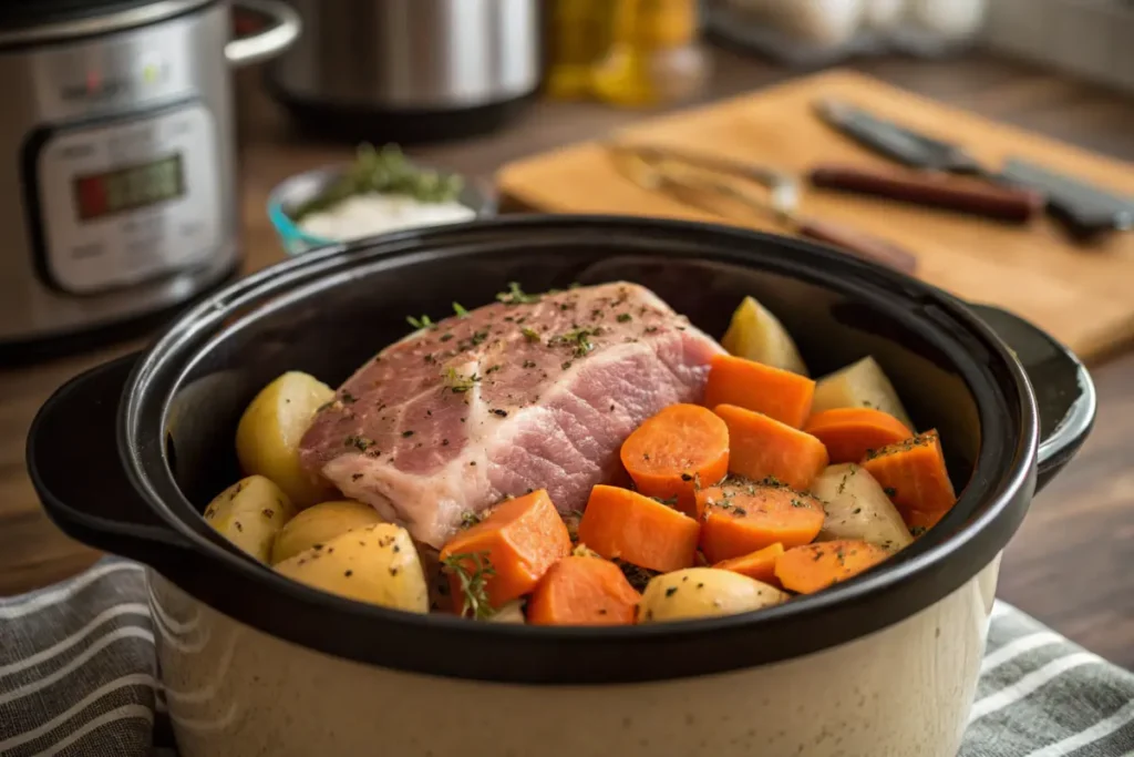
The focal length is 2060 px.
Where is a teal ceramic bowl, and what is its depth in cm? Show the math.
Position in the image: (325, 180)
Edges: (268, 211), (494, 195)
Size in the image = √((494 − 268)² + (211 − 195)²) = 227 px
Physical size ≈ 11.9 cm
Depth = focal length × physical size ÷ size in the image = 2060 × 11.9 ÷ 227 = 108.0 cm
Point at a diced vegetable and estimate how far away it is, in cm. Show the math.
Position in the image: (366, 568)
Edges: (277, 564), (424, 575)
Size in the image = √((424 − 277)² + (575 − 564)²) = 147 px
Physical size ≈ 4.9 cm
Depth = focal length × physical size ÷ size in the image = 2060 × 4.9 ÷ 147 = 68.7 cm
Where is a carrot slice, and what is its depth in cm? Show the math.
Position in the image: (509, 548)
Edges: (451, 582), (560, 518)
Size in the image = √((560 − 451)² + (582 − 518)²) = 126 px
Physical size ≈ 4.3 cm
Depth = focal length × physical size ÷ size in the image = 2060 × 4.3 ÷ 126 = 70.3 cm
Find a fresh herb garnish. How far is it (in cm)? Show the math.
Position in the image: (383, 181)
Edges: (290, 215), (459, 176)
Size in the image = √((459 − 290)² + (215 − 176)²) = 173 px
Physical size ≈ 9.1 cm
Depth = focal length × physical size ÷ size in the image = 2060 × 9.1 ÷ 173 = 108.4 cm
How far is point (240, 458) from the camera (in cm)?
76.3
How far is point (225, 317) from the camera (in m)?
0.756
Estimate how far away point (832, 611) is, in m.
0.630
